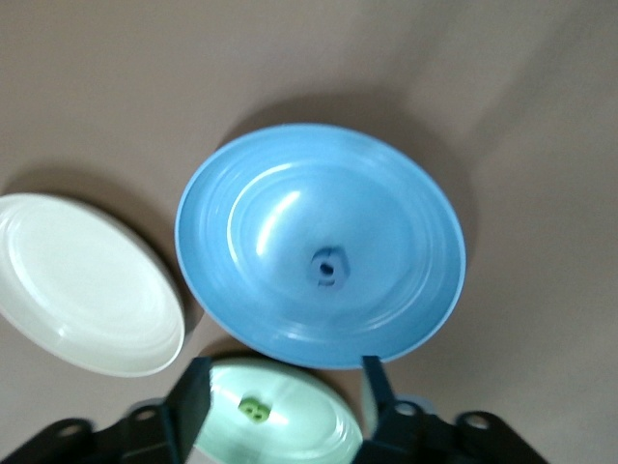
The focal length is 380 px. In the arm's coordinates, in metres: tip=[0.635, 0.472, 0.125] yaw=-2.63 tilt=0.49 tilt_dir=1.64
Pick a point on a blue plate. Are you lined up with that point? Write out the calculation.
Blue plate: at (321, 246)
Going straight down, the gripper lands at: (332, 230)
Error right in the picture ≈ -0.008 m
Error up in the picture ≈ -0.015 m
Picture right, in the arm's axes = (cos(yaw), sin(yaw)) = (cos(-2.63), sin(-2.63)) = (-0.872, -0.490)
Picture up, in the arm's axes = (-sin(yaw), cos(yaw)) = (0.490, -0.872)
Move = error right × picture right + error up × picture up = -0.008 × (-0.872, -0.490) + (-0.015) × (0.490, -0.872) = (0.000, 0.017) m
Target = tip + move = (0.635, 0.472) + (0.000, 0.017) = (0.635, 0.489) m
Distance to move = √(0.000² + 0.017²) = 0.017 m
Lined up (within 0.02 m)? 0.017 < 0.02, so yes
